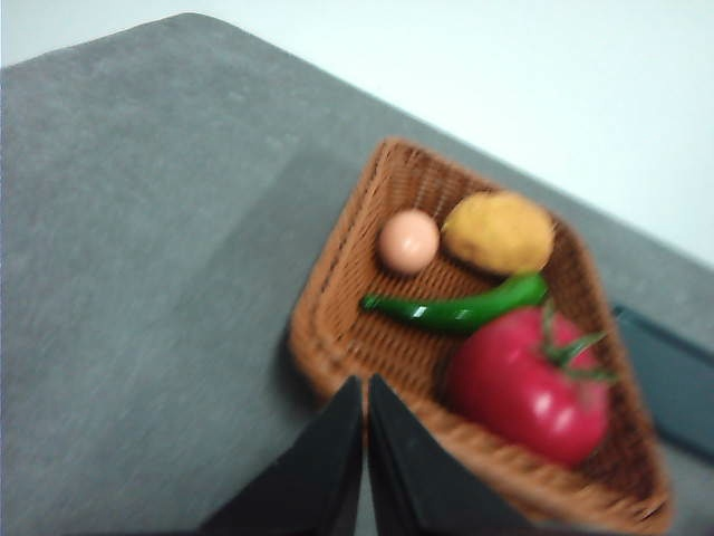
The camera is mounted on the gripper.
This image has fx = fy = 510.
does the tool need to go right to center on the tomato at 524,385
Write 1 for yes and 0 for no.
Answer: 1
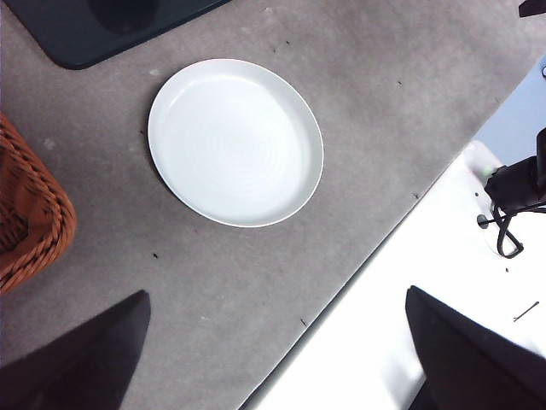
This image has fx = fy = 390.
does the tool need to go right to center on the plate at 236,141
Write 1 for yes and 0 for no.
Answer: 0
